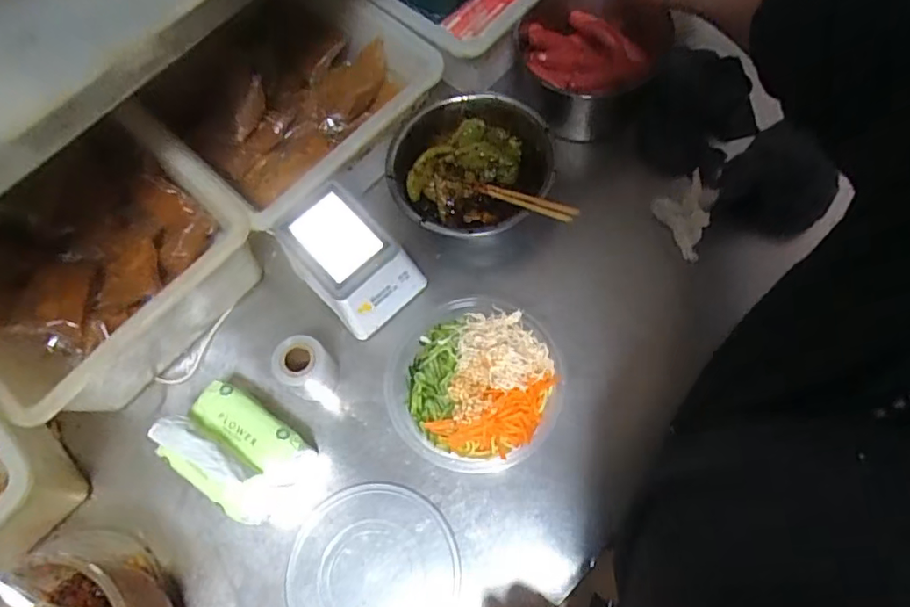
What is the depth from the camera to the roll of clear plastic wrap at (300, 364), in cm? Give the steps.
Opposite edges: (305, 334), (305, 399)
Real size across the line of sight ≈ 6.7 cm
Size in pixels = 399 - 334 = 65 px
Focal length ≈ 560 px
Depth = focal length × real size / size in pixels = 560 × 6.7 / 65 = 57.7 cm
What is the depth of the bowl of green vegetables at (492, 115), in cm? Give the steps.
Opposite edges: (385, 166), (554, 166)
Real size across the line of sight ≈ 19.2 cm
Size in pixels = 554 - 385 = 169 px
Depth = focal length × real size / size in pixels = 560 × 19.2 / 169 = 63.6 cm
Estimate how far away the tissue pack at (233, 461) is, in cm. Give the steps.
Opposite edges: (172, 415), (295, 519)
Real size across the line of sight ≈ 15.5 cm
Size in pixels = √((295 - 172)² + (519 - 415)²) = 161 px
Depth = focal length × real size / size in pixels = 560 × 15.5 / 161 = 53.9 cm
